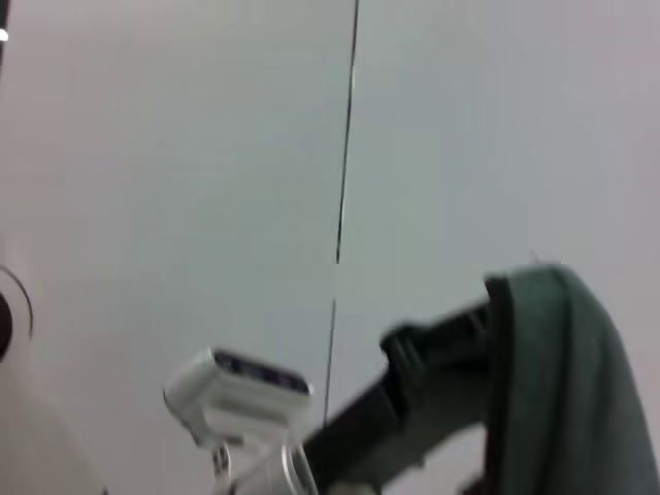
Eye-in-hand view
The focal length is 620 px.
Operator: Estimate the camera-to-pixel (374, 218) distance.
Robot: 72.0 centimetres
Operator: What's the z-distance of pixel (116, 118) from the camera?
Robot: 70.9 centimetres
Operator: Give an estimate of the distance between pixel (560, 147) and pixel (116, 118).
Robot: 51.0 centimetres
